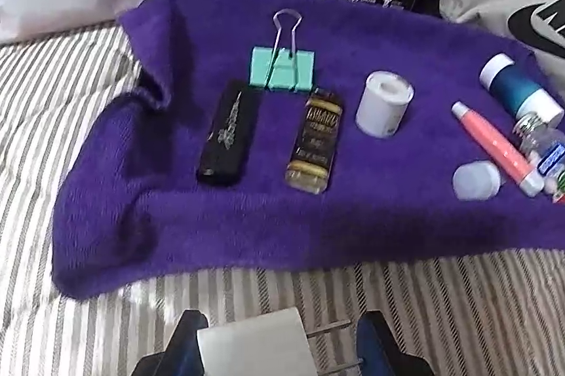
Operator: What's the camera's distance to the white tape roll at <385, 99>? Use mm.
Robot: 225 millimeters
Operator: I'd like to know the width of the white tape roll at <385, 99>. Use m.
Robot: 0.027 meters
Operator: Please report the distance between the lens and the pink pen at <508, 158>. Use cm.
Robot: 24.4 centimeters
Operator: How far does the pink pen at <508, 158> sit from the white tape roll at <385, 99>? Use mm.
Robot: 102 millimeters
